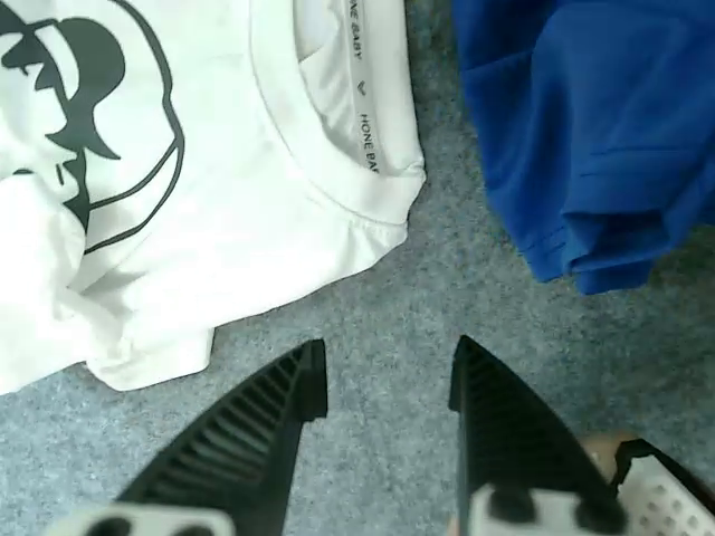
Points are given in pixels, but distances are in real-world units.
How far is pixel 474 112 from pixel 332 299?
0.101 metres

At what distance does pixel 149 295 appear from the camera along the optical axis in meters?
0.227

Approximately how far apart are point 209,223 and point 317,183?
0.052 metres

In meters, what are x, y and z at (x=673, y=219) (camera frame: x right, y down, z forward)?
(0.083, -0.013, 0.133)

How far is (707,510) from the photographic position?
0.739 ft

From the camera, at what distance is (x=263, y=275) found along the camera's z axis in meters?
0.216

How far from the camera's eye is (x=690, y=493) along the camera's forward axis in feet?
0.771

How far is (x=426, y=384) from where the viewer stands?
237 millimetres

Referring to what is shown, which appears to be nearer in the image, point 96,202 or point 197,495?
point 197,495

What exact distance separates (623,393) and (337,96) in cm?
18.1

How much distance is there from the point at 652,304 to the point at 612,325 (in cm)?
1.8

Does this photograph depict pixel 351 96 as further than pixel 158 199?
No

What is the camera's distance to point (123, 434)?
264 millimetres

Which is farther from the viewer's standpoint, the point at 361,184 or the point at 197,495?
the point at 361,184

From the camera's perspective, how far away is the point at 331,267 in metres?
0.210

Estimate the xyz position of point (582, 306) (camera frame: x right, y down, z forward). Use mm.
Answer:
(99, 16, 221)

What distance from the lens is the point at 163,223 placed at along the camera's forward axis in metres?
0.222

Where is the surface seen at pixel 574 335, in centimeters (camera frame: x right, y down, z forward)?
(9.7, 2.9, 22.4)

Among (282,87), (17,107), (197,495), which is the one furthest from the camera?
(17,107)

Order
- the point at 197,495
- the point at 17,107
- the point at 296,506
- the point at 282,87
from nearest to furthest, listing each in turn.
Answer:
the point at 197,495 → the point at 282,87 → the point at 17,107 → the point at 296,506

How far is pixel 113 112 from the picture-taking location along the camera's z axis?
0.216m

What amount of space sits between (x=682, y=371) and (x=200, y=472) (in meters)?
0.219

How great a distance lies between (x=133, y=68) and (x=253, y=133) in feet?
0.192
